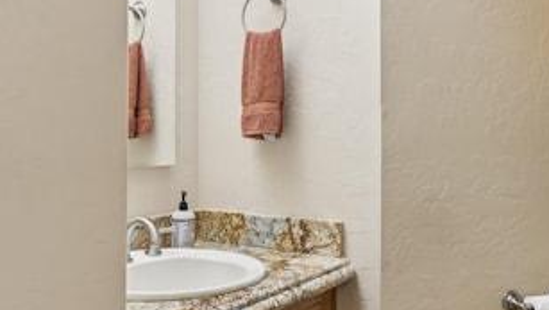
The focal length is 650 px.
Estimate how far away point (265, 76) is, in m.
1.969
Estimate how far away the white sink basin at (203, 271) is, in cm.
178.3
